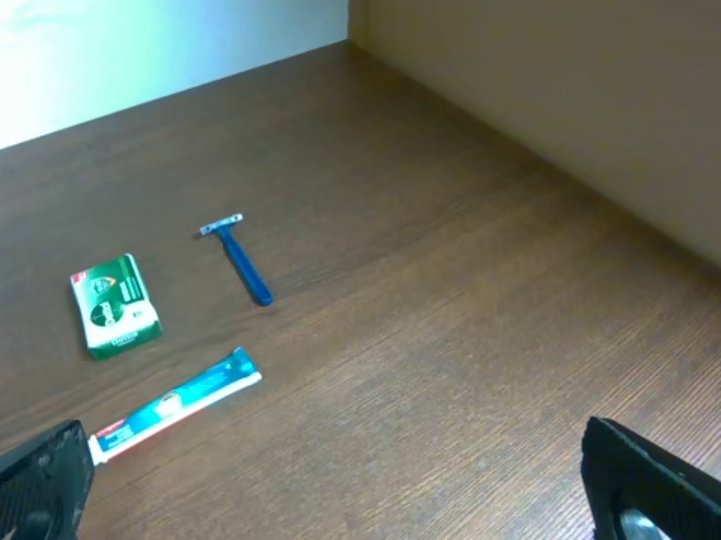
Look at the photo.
Input: If you scanned the image starting at its right edge, which would you reach last, the green packet at column 119, row 316 or the toothpaste tube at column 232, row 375?
A) the toothpaste tube B) the green packet
Output: B
Input: If the green packet at column 119, row 316 and the toothpaste tube swapped places, on which side of the toothpaste tube would the green packet at column 119, row 316 then be in the image, right or left?
A) left B) right
Output: B
